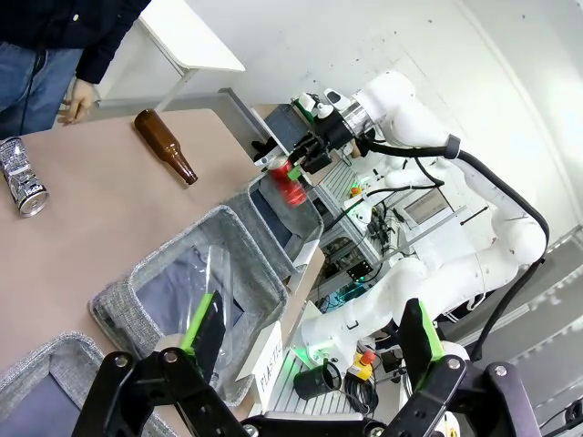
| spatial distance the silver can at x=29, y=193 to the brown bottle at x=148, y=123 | 36.3 centimetres |
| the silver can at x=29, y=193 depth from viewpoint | 36.3 centimetres |
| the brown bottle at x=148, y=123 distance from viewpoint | 67.2 centimetres |
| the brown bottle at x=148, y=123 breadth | 5.5 centimetres |
